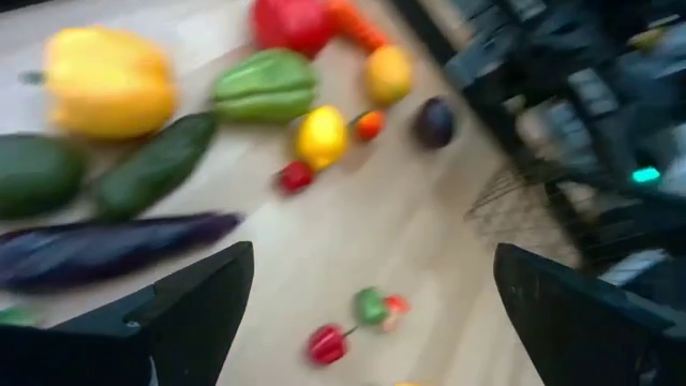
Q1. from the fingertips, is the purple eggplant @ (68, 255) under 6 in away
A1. no

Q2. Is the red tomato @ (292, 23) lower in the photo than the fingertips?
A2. no

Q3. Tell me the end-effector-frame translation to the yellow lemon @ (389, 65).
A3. right by 1.7 in, then up by 2.4 in, then forward by 14.8 in

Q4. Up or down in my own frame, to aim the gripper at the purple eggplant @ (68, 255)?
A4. down

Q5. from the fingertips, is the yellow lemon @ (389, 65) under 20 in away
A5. yes

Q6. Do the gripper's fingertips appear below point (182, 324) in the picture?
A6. no

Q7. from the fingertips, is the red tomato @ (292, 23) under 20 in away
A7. yes

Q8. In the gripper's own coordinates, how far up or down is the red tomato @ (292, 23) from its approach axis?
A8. up by 4.0 in

